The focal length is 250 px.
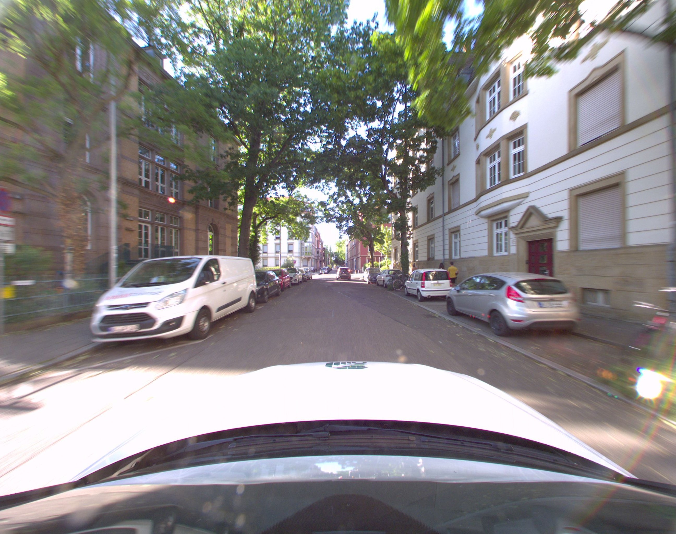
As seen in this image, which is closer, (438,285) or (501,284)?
(501,284)

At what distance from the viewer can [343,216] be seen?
96.1 ft

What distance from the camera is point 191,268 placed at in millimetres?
7090

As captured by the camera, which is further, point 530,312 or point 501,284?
point 501,284

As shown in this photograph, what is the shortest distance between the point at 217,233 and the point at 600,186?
26.1 meters

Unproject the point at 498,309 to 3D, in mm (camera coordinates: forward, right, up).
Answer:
(5946, 3655, -1028)

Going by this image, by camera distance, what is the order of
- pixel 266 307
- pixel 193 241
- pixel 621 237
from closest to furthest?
pixel 621 237, pixel 266 307, pixel 193 241

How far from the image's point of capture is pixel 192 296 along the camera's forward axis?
5.46 meters

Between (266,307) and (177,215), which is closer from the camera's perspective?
(266,307)

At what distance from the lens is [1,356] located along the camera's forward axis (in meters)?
4.47

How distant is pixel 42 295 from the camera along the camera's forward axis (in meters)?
6.44

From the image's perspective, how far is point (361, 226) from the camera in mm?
28085

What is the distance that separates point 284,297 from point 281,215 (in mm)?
21747

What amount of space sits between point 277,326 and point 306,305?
355 centimetres

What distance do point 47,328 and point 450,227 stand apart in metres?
18.1

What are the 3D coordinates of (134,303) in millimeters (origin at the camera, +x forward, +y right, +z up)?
(4881, -4015, -729)

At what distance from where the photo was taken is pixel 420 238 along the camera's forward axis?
884 inches

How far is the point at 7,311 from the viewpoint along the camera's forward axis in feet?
18.5

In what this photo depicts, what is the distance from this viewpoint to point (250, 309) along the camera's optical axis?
8.88 m

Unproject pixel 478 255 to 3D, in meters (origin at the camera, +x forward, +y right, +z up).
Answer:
(13.36, 7.17, 0.52)

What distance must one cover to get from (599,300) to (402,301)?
20.9ft

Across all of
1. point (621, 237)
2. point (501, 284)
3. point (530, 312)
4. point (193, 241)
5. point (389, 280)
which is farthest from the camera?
point (193, 241)

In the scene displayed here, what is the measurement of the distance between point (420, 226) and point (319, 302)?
14.8 meters
